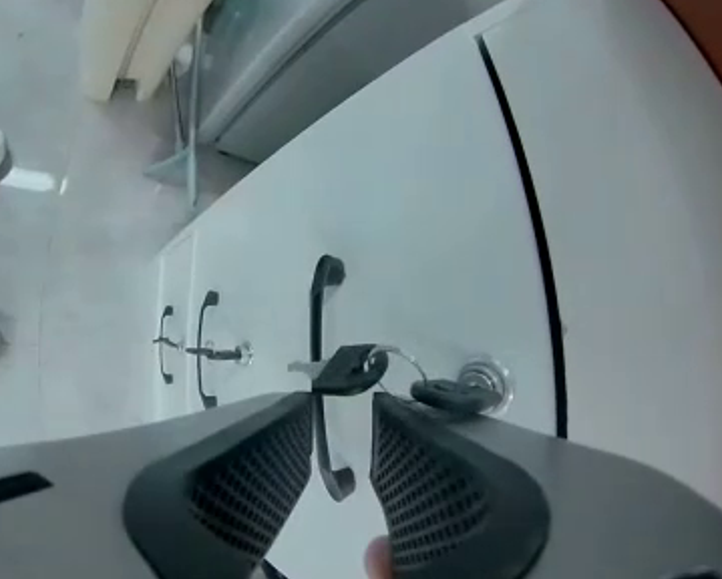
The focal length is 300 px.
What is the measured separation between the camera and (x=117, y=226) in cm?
51.5

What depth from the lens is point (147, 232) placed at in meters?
0.559

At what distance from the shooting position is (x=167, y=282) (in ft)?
1.562

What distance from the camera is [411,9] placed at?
0.316m

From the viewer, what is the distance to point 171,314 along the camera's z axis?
447 mm

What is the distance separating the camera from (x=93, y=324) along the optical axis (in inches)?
18.59

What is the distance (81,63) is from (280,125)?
0.481m

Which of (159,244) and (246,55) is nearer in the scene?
(246,55)

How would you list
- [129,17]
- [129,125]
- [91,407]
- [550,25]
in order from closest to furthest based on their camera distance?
[550,25] → [129,17] → [91,407] → [129,125]

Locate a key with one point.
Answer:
(350, 368)

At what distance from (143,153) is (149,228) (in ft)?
0.601

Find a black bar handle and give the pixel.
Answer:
[316, 312]

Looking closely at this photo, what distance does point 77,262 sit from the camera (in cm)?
45.5

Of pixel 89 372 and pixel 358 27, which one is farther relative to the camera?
pixel 89 372

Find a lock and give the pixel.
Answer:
(485, 382)

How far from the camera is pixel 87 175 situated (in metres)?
0.468

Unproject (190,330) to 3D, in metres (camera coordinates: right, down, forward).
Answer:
(-0.237, 0.063, 0.390)

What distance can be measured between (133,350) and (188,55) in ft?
2.577

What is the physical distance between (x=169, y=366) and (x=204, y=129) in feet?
1.645

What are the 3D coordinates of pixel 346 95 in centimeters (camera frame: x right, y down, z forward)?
(-2.2, -37.1, 50.9)
